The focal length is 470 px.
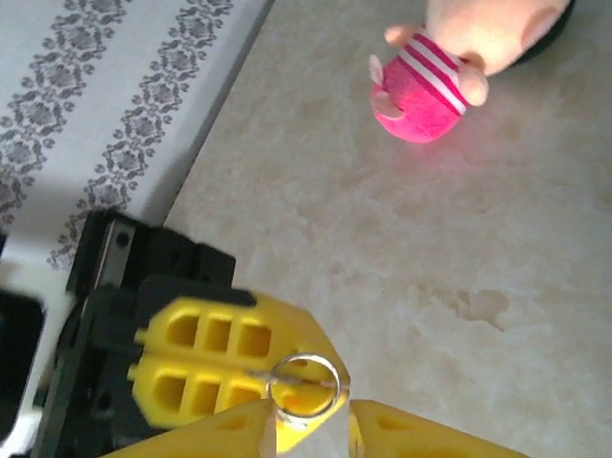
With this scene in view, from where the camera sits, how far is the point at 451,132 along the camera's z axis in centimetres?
41.7

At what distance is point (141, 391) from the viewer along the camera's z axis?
141mm

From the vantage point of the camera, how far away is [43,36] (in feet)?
2.05

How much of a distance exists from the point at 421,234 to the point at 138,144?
513 mm

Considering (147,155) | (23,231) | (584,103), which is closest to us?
(584,103)

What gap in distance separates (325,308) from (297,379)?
0.30 m

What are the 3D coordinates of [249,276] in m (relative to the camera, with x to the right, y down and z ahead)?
(-0.063, 0.054, 0.526)

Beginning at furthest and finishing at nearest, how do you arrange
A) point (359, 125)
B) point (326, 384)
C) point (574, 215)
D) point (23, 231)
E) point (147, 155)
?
point (147, 155), point (23, 231), point (359, 125), point (574, 215), point (326, 384)

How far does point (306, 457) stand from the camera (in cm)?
38.2

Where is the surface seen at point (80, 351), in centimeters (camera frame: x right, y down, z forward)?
(-7.4, 4.0, 15.1)

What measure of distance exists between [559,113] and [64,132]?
0.62 m

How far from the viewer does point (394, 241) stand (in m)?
0.41

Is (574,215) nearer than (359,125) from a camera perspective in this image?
Yes

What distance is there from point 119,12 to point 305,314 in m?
0.67

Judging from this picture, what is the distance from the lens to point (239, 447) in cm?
6.9

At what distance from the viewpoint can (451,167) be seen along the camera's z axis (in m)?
0.40

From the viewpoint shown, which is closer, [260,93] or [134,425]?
[134,425]

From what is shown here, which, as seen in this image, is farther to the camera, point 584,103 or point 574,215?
point 584,103

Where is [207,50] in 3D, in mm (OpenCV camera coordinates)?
(-161, -291, 768)

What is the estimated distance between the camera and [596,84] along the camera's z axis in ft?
1.13

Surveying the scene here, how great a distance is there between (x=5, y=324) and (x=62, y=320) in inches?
1.43

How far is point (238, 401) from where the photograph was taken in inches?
5.50

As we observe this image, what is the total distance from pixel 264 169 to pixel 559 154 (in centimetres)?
34.6
